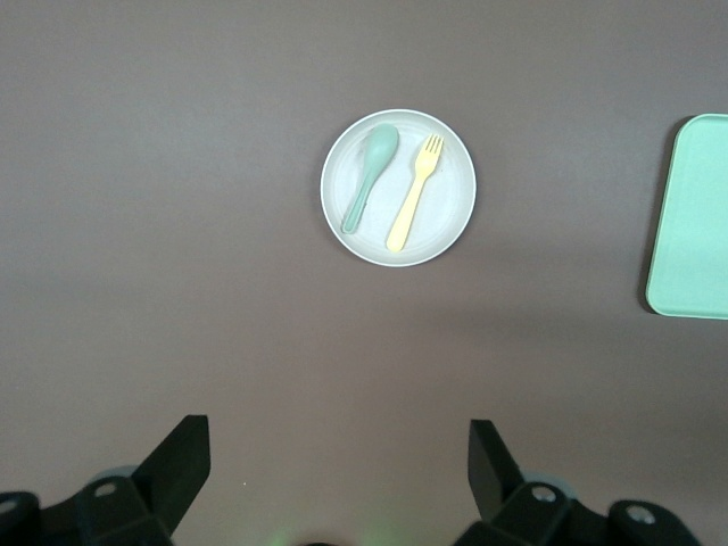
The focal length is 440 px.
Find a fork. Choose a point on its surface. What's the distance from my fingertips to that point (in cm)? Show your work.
Where the fingertips would meet: pixel (339, 444), depth ~ 16.4 cm
Fork: pixel (428, 156), depth ~ 56.6 cm
Ahead = object depth - fingertip depth = 56.6 - 16.4 = 40.2 cm
Right of the fingertips ~ 8.8 cm
Down from the fingertips ~ -21.8 cm
Distance = sqrt(ahead**2 + right**2 + down**2) = sqrt(40.2**2 + 8.8**2 + (-21.8)**2) = 46.6 cm
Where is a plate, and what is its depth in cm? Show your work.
Location: (446, 205)
Edge pixels: (398, 109), (398, 266)
Span in the image = 266 - 109 = 157 px
True span ~ 20.1 cm
Distance from the camera = focal length * true span / span in the image = 440 * 20.1 / 157 = 56.3 cm
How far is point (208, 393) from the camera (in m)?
0.655
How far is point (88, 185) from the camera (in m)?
0.599
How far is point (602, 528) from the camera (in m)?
0.101
